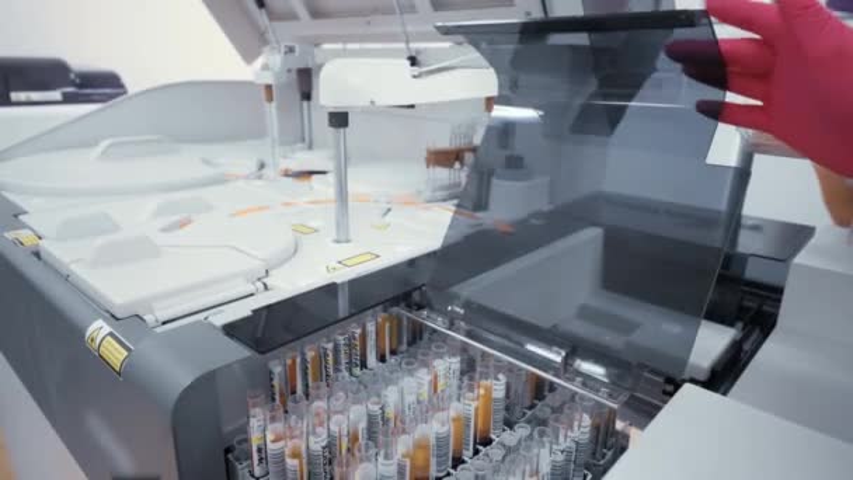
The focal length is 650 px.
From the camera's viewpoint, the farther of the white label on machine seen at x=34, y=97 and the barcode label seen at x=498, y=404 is the white label on machine.
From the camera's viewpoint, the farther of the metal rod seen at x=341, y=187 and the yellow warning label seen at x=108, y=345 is the metal rod.
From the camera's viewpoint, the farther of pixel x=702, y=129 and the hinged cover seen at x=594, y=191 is the hinged cover seen at x=594, y=191.
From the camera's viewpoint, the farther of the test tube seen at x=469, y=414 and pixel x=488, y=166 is pixel x=488, y=166.
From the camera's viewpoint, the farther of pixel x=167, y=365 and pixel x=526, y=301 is pixel x=526, y=301.
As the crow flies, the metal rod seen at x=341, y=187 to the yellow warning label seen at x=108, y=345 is 382 mm.
